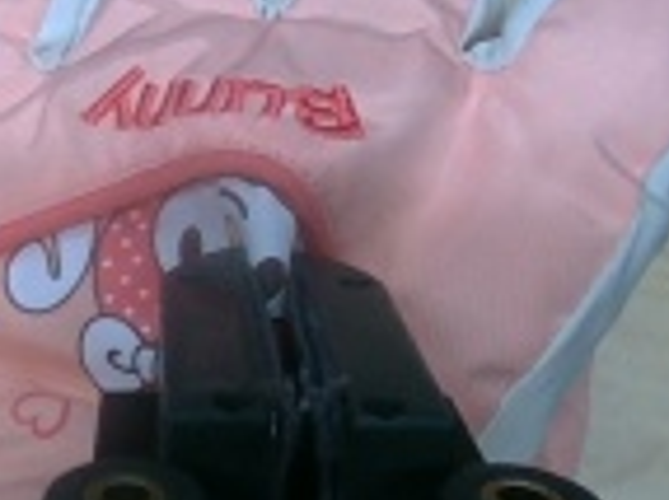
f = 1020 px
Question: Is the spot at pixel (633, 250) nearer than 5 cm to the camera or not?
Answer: No

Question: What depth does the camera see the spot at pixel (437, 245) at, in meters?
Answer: It's 0.123 m away.

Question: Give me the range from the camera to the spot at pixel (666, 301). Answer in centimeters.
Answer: It's roughly 25.2 cm from the lens.

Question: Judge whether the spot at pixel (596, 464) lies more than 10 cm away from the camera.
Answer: Yes

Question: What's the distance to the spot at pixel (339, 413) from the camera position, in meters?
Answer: Roughly 0.081 m.

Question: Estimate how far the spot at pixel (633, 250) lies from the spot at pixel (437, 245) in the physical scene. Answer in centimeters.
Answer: roughly 2.4 cm

